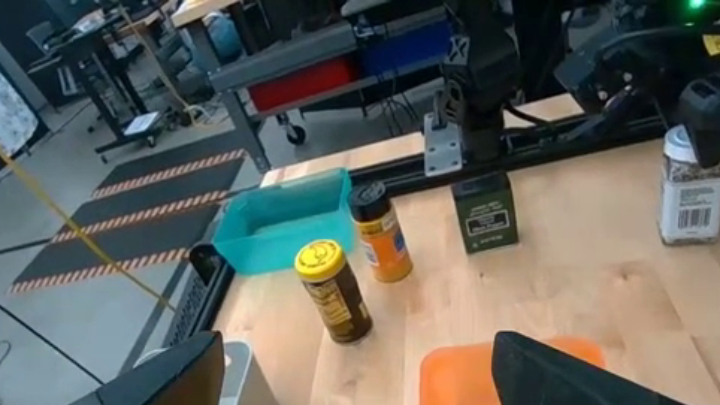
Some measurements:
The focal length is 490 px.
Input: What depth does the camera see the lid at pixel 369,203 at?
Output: 502mm
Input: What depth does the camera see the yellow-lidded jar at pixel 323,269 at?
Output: 453mm
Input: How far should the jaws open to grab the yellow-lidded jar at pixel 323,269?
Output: 45mm
